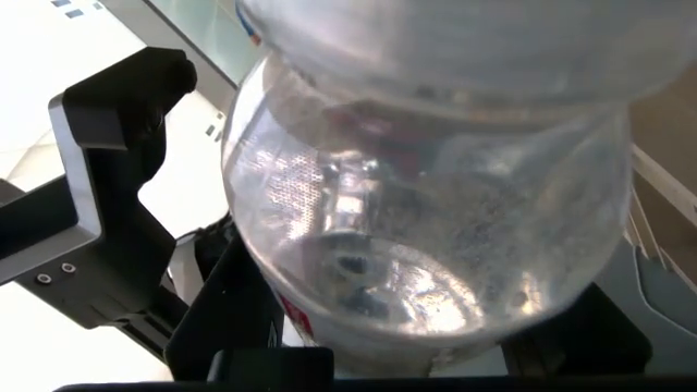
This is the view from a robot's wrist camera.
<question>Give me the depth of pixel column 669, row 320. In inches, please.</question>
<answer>37.9 in</answer>
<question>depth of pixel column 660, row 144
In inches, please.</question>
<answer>20.9 in</answer>
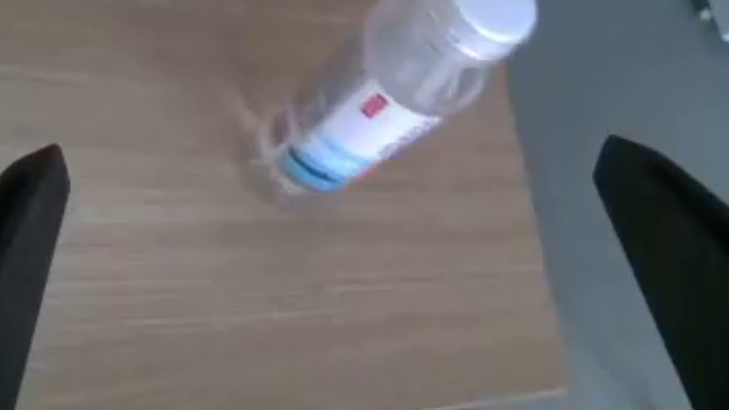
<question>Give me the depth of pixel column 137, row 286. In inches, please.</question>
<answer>13.9 in</answer>
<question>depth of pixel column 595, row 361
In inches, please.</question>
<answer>56.9 in</answer>
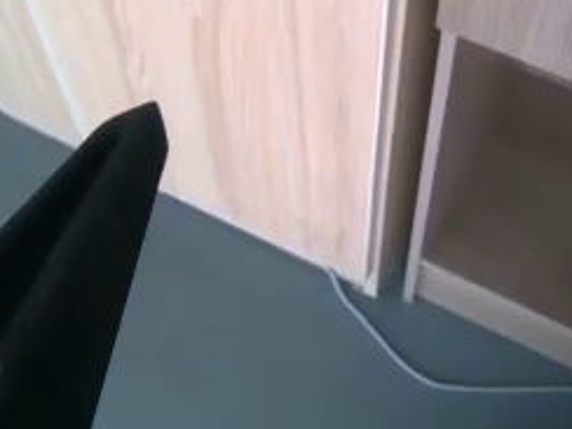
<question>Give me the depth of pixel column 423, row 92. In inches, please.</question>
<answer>30.5 in</answer>
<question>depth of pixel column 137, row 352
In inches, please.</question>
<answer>44.0 in</answer>
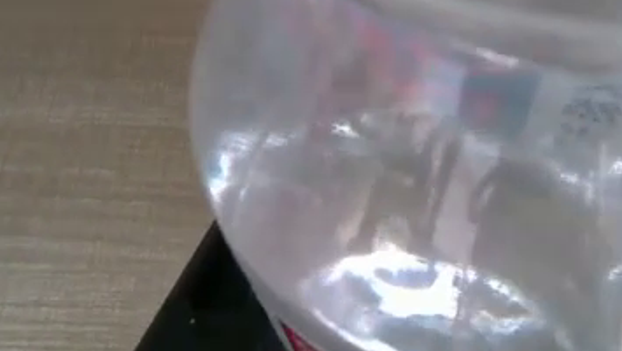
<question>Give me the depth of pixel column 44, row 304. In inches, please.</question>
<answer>8.4 in</answer>
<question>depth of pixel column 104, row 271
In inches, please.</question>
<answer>8.7 in</answer>
